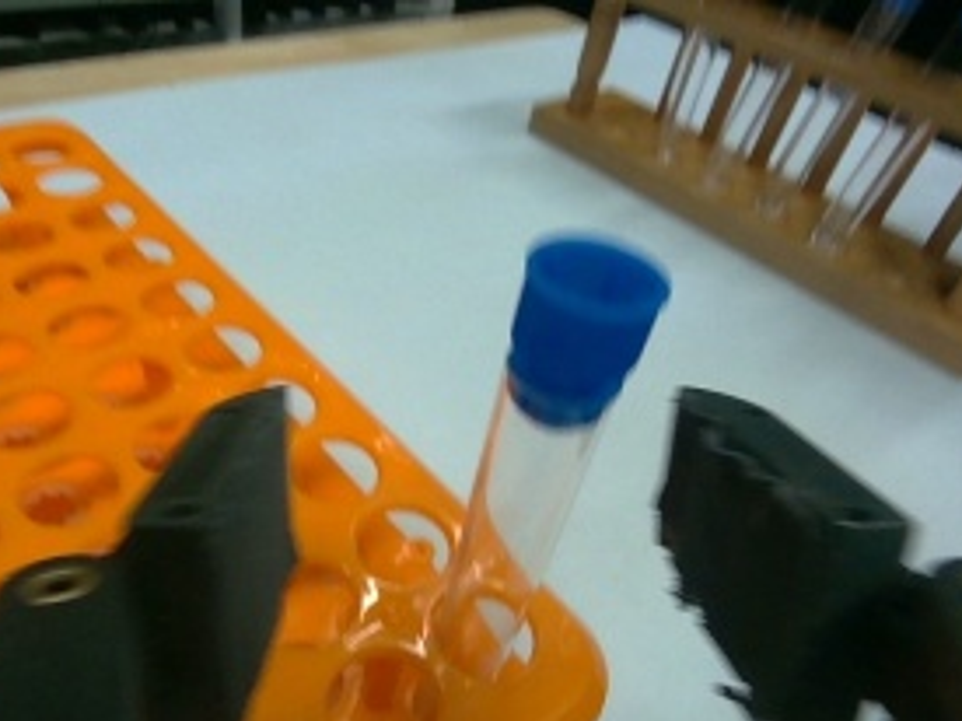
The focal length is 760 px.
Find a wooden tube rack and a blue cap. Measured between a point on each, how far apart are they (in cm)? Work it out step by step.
Wooden tube rack: at (942, 306), depth ~ 30.3 cm
Blue cap: at (596, 292), depth ~ 8.7 cm
Offset across the image ~ 19.7 cm
Depth offset = 30.3 - 8.7 = 21.6 cm
Total distance = sqrt(offset across the image**2 + depth offset**2) = sqrt(19.7**2 + 21.6**2) = 29.2 cm
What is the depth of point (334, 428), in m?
0.164
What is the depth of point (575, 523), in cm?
21.7
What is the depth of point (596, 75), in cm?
38.5
